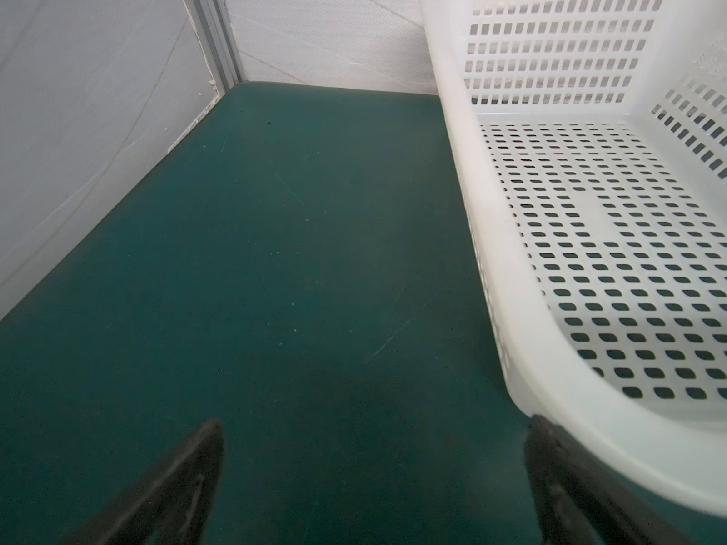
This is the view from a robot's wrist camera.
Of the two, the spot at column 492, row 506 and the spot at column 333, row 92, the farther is the spot at column 333, row 92.
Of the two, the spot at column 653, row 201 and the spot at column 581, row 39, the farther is the spot at column 581, row 39.
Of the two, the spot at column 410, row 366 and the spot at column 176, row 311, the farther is the spot at column 176, row 311.
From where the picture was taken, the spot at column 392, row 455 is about 152 millimeters away.
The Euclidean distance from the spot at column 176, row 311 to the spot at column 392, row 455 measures 159 millimeters.
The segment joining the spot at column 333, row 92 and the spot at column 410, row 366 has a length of 334 millimeters.
